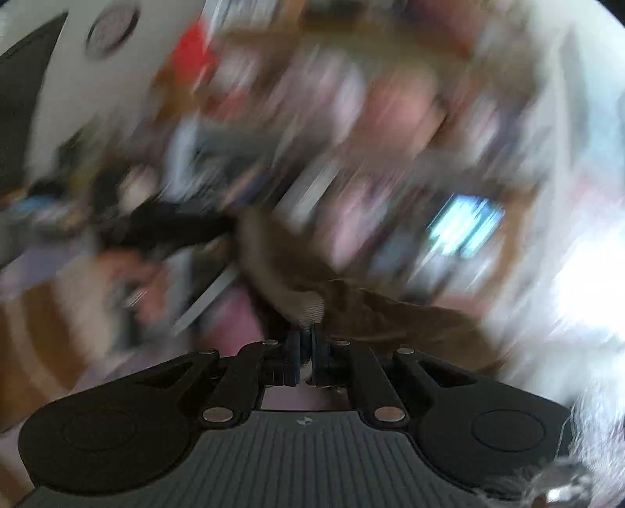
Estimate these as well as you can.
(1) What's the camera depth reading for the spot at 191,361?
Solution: 0.079 m.
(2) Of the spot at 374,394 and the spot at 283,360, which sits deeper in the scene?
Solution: The spot at 283,360.
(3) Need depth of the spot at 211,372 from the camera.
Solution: 0.078 m.
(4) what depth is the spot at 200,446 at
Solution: 0.045 m.
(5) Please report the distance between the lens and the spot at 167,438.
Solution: 0.045 m.
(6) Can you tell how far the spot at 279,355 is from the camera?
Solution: 0.094 m.
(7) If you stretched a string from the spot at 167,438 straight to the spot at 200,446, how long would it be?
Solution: 0.007 m.
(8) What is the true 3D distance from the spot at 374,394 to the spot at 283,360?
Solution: 0.038 m.
